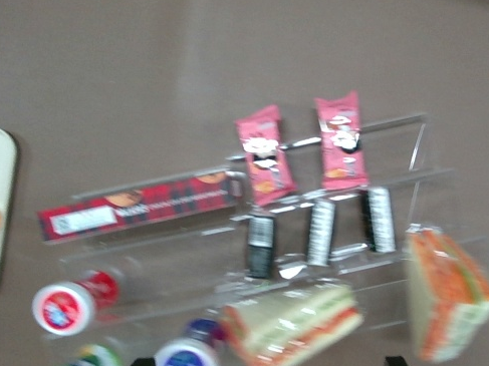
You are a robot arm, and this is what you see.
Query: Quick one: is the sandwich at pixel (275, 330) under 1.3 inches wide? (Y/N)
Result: N.
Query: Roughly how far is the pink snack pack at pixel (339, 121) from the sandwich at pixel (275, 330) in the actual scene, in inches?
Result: About 11.3 inches.
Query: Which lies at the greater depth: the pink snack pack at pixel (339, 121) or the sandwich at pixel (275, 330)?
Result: The pink snack pack.
